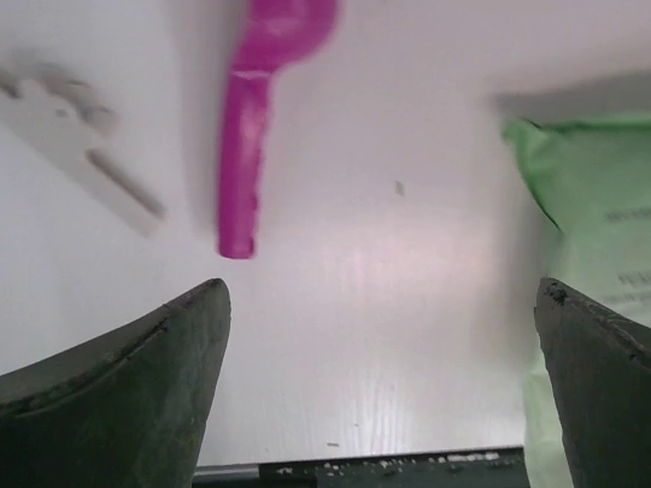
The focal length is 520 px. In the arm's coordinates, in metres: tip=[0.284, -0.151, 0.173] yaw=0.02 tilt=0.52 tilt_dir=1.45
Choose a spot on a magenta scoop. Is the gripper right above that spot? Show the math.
Magenta scoop: pixel (289, 19)
Going straight down, the gripper lands at: (362, 155)
Gap right in the picture ≈ -0.033 m
Gap up in the picture ≈ 0.074 m
Picture right, in the arm's axes = (cos(yaw), sin(yaw)) = (cos(0.02), sin(0.02)) = (1.000, 0.020)
Picture up, in the arm's axes = (-sin(yaw), cos(yaw)) = (-0.020, 1.000)
Move = gap right * picture right + gap up * picture up = -0.033 * (1.000, 0.020) + 0.074 * (-0.020, 1.000) = (-0.034, 0.073) m
New position = tip + move = (0.284, -0.151) + (-0.034, 0.073) = (0.250, -0.078) m
Length of the move = sqrt((-0.034)^2 + 0.073^2) = 0.081 m
Lined up (within 0.02 m)? 0.081 >= 0.02, so no
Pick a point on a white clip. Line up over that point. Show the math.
White clip: pixel (59, 128)
Going straight down, the gripper lands at: (362, 155)
Gap right in the picture ≈ -0.161 m
Gap up in the picture ≈ 0.022 m
Picture right, in the arm's axes = (cos(yaw), sin(yaw)) = (cos(0.02), sin(0.02)) = (1.000, 0.020)
Picture up, in the arm's axes = (-sin(yaw), cos(yaw)) = (-0.020, 1.000)
Move = gap right * picture right + gap up * picture up = -0.161 * (1.000, 0.020) + 0.022 * (-0.020, 1.000) = (-0.161, 0.019) m
New position = tip + move = (0.284, -0.151) + (-0.161, 0.019) = (0.123, -0.132) m
Length of the move = sqrt((-0.161)^2 + 0.019^2) = 0.162 m
Lined up to begin with (within 0.02 m)? 0.162 >= 0.02, so no
